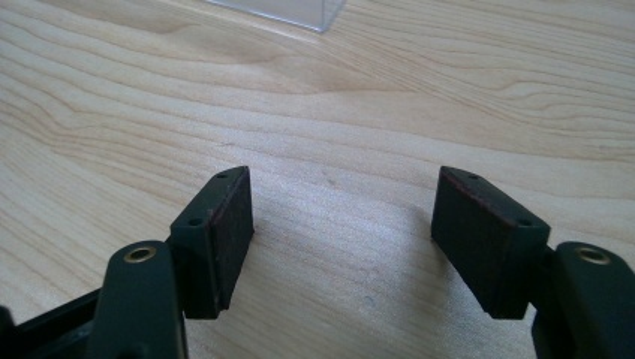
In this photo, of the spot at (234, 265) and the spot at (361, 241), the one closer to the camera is the spot at (234, 265).
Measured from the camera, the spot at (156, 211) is 4.4 inches away.
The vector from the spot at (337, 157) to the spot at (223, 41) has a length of 3.3 inches.
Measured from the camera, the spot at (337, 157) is 4.8 inches away.
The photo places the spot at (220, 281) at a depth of 2.7 inches.
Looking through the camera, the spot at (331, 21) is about 6.3 inches away.
